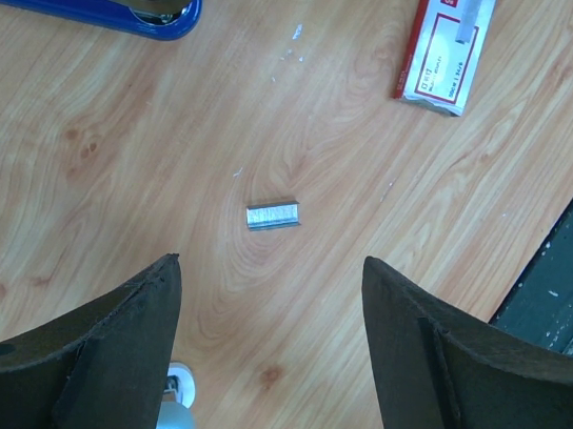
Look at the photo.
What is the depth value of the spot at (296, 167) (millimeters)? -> Around 253 millimeters
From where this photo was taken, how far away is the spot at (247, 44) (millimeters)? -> Around 232 millimeters
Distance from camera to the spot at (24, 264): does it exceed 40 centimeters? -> No
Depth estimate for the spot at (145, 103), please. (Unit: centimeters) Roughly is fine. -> Around 23 centimeters
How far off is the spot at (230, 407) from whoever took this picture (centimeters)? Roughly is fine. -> Around 28 centimeters
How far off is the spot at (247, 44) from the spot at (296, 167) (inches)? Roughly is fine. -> Around 3 inches
